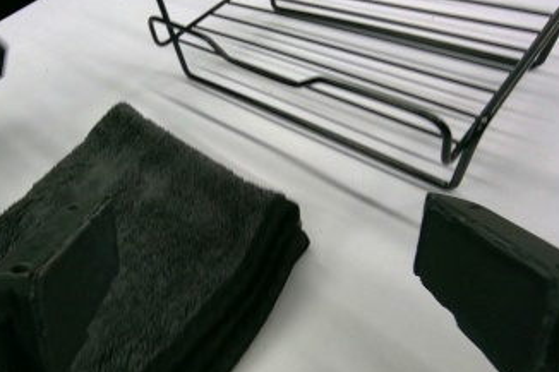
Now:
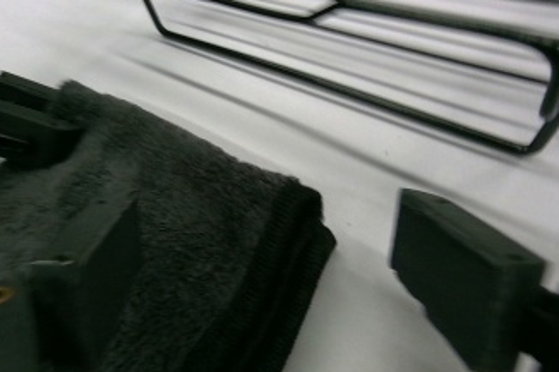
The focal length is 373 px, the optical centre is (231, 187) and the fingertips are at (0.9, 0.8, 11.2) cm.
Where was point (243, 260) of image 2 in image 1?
[243, 248]
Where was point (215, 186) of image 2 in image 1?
[226, 196]
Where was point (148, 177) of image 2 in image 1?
[176, 188]
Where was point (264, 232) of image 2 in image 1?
[259, 229]
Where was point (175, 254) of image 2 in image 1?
[195, 242]
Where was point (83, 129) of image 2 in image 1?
[125, 143]
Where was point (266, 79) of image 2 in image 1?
[268, 120]
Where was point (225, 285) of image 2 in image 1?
[225, 267]
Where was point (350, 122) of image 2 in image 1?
[329, 157]
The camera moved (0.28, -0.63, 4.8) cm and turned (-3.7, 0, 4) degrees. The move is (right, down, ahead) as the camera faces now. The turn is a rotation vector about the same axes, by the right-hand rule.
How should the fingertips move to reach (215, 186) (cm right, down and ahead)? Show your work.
Same point in image 1: (226, 196)
Lens distortion: small
Corrected for the turn = (226, 196) rotated by (3.7, 0, -4) degrees = (226, 172)
Disparity in y = 172 − 186 = -14 px
Pixels from centre = 172 − 187 = -15 px
Depth = (focal length × move down − pixels from centre × move ahead) / disparity = (373 × (-0.63) − (-15) × 4.8) / (-14) = (-234.99 − (-72)) / (-14) = -162.99 / (-14) = 11.6 cm
Right of the camera = (x − centre x) × depth / focal length = (215 − 231) × 11.6 / 373 = -0.5 cm
Down from the camera = (y − centre y) × depth / focal length = (186 − 187) × 11.6 / 373 = 0.0 cm
From the fingertips = (right, down, depth) − fingertips = (-0.5, 0.0, 11.6) − (0.9, 0.8, 11.2) = (-1.4, -0.8, 0.4) cm
Between the fingers? maybe
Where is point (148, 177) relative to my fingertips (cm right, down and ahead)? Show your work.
Same point in image 1: (176, 188)
Lens distortion: small
Corrected for the turn = (176, 188) rotated by (3.7, 0, -4) degrees = (175, 168)
Disparity in x = 175 − 148 = 27 px
Pixels from centre = 175 − 231 = -56 px
Depth = (focal length × move right − pixels from centre × move ahead) / disparity = (373 × 0.28 − (-56) × 4.8) / 27 = (104.44 − (-268.8)) / 27 = 373.24 / 27 = 13.8 cm
Right of the camera = (x − centre x) × depth / focal length = (148 − 231) × 13.8 / 373 = -3.1 cm
Down from the camera = (y − centre y) × depth / focal length = (177 − 187) × 13.8 / 373 = -0.4 cm
From the fingertips = (right, down, depth) − fingertips = (-3.1, -0.4, 13.8) − (0.9, 0.8, 11.2) = (-4.0, -1.2, 2.6) cm
Between the fingers? no
